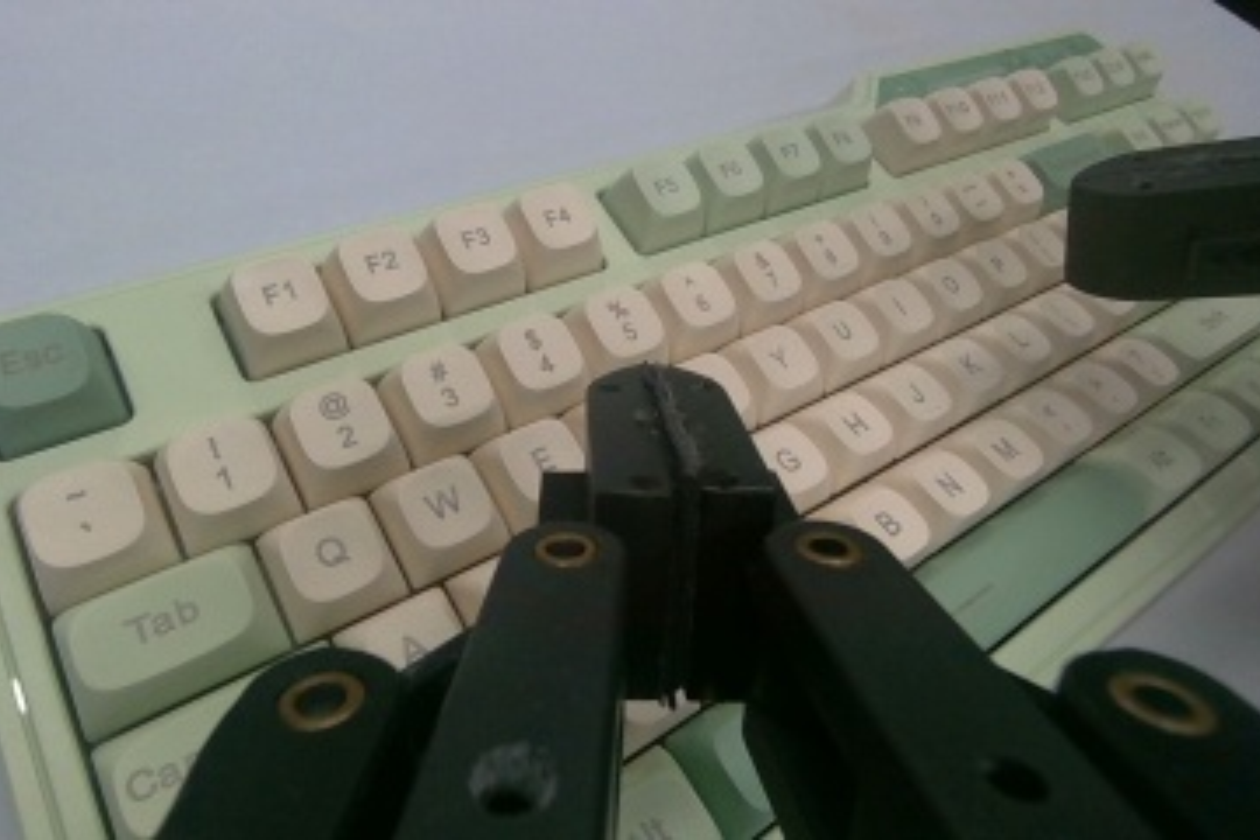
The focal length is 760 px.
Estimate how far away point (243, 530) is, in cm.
11.4
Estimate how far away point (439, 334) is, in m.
0.14
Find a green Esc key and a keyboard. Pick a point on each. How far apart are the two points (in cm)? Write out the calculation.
Green Esc key: at (47, 383), depth ≈ 11.3 cm
Keyboard: at (243, 442), depth ≈ 11.6 cm
Difference across the image ≈ 3.0 cm
Depth difference = 11.6 - 11.3 = 0.3 cm
Straight-line distance = √(difference across the image² + depth difference²) = √(3.0² + 0.3²) = 3.0 cm
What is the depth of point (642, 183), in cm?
16.5
